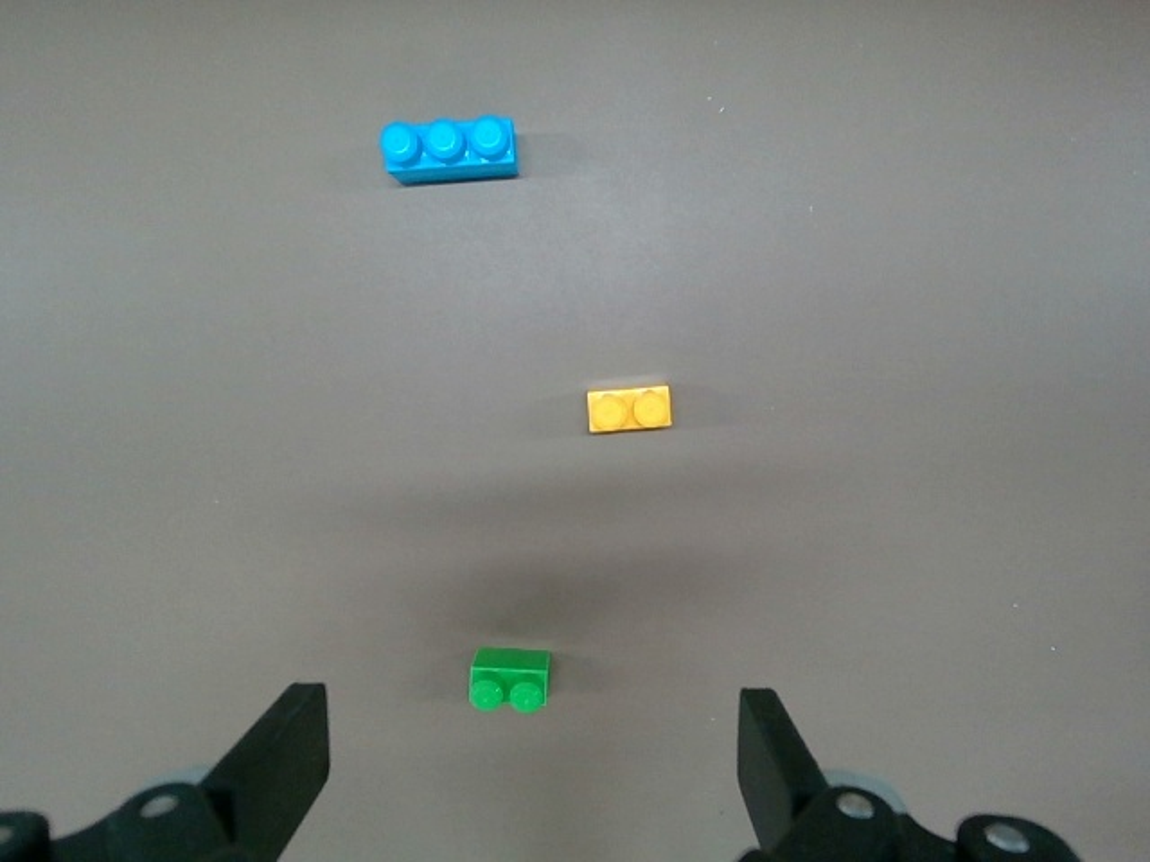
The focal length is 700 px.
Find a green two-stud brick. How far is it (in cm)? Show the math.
Pixel: (513, 679)
Opposite edges: (469, 678), (548, 681)
Apparent span = sqrt((548 - 469)^2 + (681 - 678)^2) = 79 px
True span ≈ 6.4 cm
Distance = focal length * true span / apparent span = 700 * 6.4 / 79 = 56.7 cm
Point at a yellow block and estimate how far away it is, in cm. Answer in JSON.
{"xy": [629, 410], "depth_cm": 52.9}
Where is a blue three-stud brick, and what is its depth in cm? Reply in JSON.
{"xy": [451, 148], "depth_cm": 48.6}
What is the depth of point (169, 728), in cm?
60.8
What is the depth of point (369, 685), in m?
0.601
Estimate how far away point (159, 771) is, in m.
0.614
